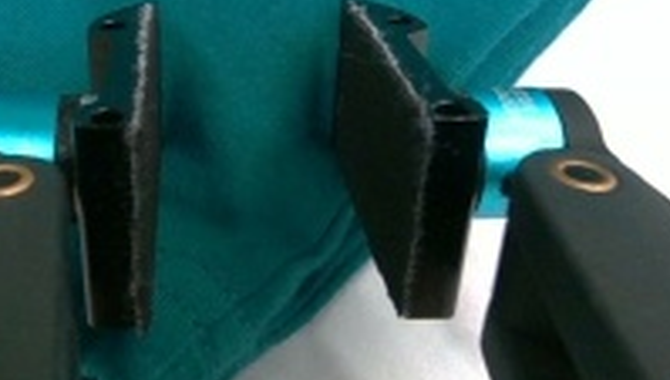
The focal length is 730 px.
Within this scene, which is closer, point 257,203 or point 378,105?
point 378,105

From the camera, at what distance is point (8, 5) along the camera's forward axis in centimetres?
12.3

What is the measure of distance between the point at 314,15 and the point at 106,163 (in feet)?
0.201

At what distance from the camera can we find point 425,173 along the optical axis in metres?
0.082

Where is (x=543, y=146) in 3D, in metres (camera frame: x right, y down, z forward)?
(0.022, -0.005, 0.084)

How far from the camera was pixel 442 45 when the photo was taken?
120 mm

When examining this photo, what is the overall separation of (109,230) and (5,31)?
0.209ft

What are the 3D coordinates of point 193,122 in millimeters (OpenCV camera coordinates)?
(-24, -11, 120)

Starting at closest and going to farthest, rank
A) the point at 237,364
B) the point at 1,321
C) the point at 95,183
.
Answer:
the point at 1,321 < the point at 95,183 < the point at 237,364

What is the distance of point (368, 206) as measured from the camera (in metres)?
0.099

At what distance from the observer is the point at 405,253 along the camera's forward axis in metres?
0.088

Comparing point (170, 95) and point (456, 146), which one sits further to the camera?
point (170, 95)

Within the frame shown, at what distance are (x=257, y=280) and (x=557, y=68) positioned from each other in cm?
5.6

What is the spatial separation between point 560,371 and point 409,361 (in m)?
0.045

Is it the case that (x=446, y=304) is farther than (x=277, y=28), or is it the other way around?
(x=277, y=28)

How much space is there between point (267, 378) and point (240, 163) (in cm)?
3.4

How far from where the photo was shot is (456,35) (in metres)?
0.120

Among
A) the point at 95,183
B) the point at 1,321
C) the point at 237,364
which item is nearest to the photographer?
the point at 1,321

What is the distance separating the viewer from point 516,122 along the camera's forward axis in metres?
0.084

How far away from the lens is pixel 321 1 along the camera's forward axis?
0.126 metres

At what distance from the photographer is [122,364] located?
113mm

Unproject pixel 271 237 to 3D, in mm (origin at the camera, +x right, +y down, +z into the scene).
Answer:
(-10, 7, 115)

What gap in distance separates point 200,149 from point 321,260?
0.026 meters
